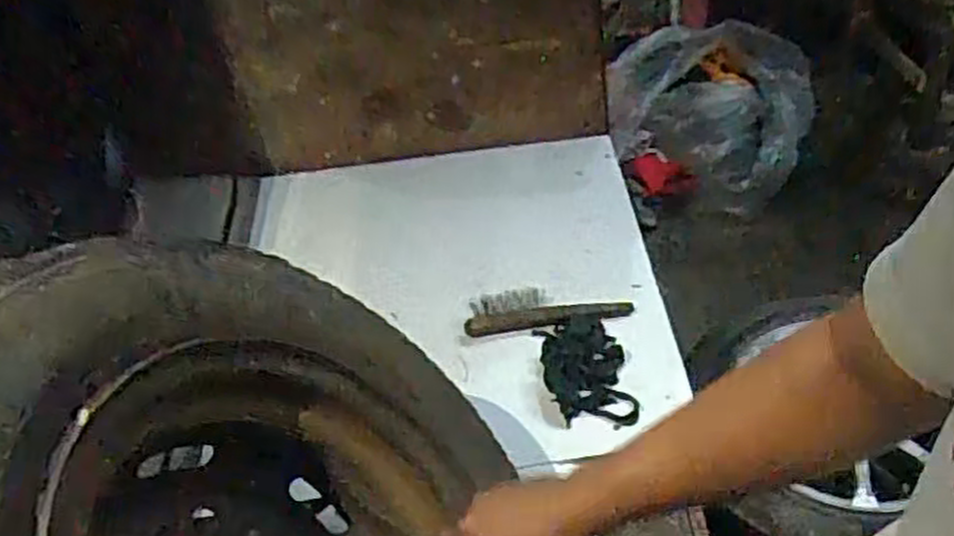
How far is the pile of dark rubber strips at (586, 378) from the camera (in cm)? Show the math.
Opposite edges: (583, 315), (617, 427)
True size across the line of sight ≈ 13.8 cm
Apparent size = √((617 − 583)² + (427 − 315)²) = 117 px
Focal length ≈ 800 px
Depth = focal length × true size ÷ apparent size = 800 × 13.8 ÷ 117 = 94.4 cm
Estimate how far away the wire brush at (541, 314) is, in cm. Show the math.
Opposite edges: (463, 326), (632, 302)
True size across the line of sight ≈ 21.5 cm
Apparent size = √((632 − 463)² + (326 − 302)²) = 171 px
Depth = focal length × true size ÷ apparent size = 800 × 21.5 ÷ 171 = 100.6 cm
